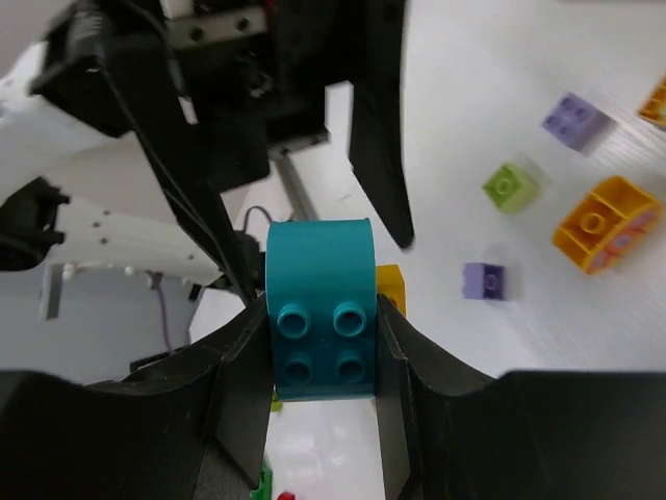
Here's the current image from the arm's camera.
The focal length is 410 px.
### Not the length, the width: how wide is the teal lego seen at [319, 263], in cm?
3.1 centimetres.

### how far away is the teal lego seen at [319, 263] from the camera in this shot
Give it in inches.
4.6 inches.

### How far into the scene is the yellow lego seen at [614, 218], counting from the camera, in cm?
26.3 centimetres.

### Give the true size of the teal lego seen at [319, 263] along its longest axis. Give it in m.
0.054 metres.

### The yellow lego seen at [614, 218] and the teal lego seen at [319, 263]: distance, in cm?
23.6 centimetres.

